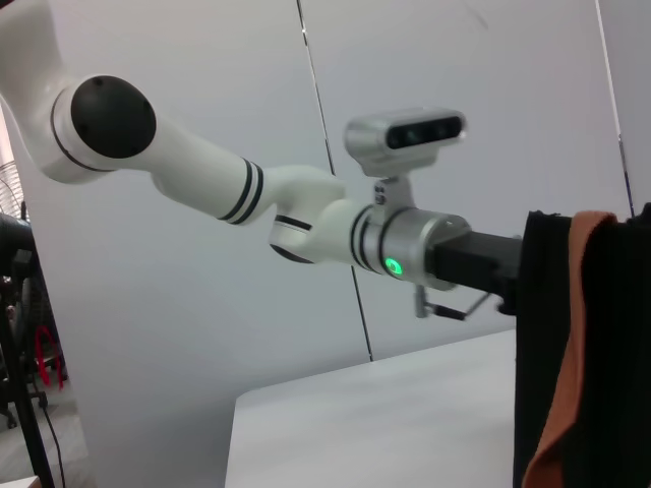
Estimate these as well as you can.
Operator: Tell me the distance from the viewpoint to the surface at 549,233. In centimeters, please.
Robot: 29.5 cm
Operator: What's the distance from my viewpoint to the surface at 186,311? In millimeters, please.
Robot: 834 mm
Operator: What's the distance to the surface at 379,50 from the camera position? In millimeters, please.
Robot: 836 mm
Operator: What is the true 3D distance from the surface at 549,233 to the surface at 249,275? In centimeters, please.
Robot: 58.8 cm
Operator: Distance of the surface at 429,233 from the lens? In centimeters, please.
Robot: 46.0 cm
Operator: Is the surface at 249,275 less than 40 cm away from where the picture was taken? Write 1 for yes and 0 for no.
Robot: 0
